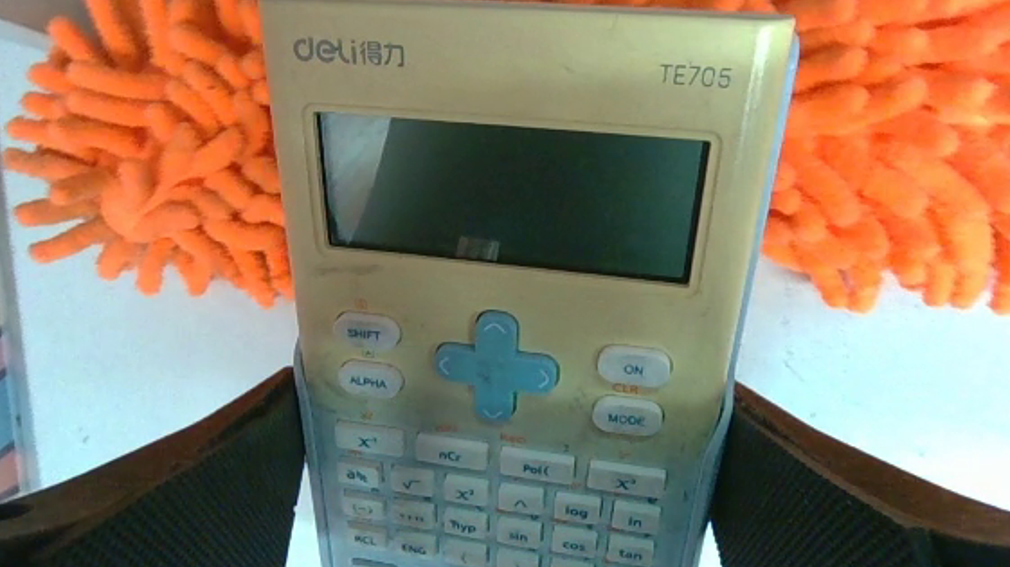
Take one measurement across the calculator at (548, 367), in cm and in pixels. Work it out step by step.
Real size: about 7.5 cm
Opposite edges: (298, 357), (732, 375)
Size in the image = sqrt((732 - 298)^2 + (375 - 357)^2) = 434 px
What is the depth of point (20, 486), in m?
0.313
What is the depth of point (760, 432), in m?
0.109
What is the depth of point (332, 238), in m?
0.117
